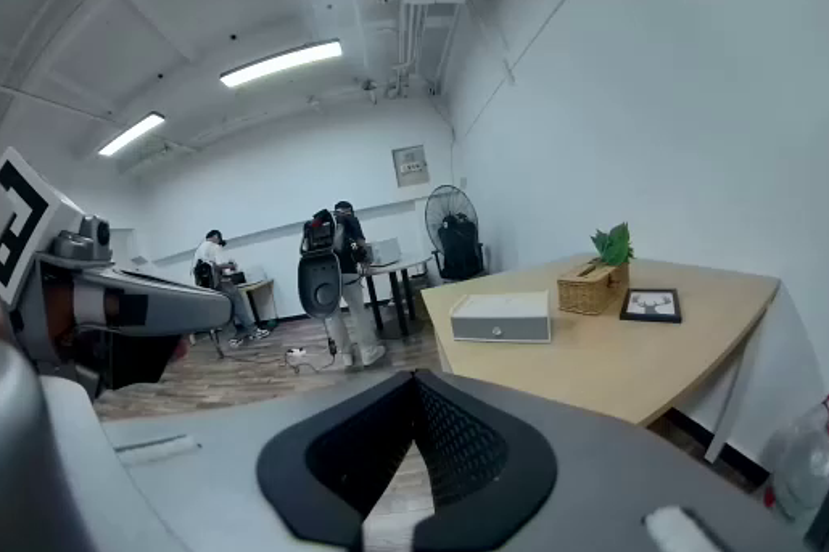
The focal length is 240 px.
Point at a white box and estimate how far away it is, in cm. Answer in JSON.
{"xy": [503, 317], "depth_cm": 54.4}
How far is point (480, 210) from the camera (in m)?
2.95
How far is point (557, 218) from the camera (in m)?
1.51
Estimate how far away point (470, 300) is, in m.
0.69
